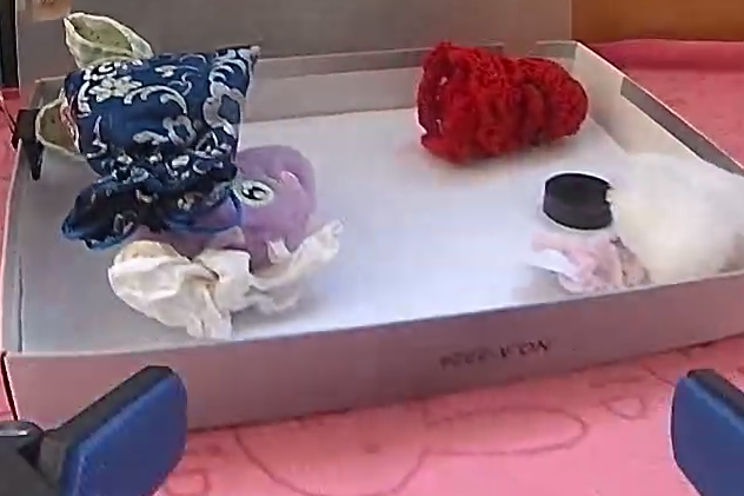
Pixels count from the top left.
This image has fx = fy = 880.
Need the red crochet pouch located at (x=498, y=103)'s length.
8.6cm.

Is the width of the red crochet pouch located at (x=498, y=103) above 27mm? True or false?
True.

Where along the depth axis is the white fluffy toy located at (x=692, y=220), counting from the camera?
30.3cm.

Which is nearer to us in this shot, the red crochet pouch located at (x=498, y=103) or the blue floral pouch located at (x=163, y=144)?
The blue floral pouch.

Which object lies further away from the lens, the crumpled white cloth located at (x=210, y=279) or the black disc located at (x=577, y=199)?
The black disc.

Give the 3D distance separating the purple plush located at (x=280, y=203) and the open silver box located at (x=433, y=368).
8.8cm.

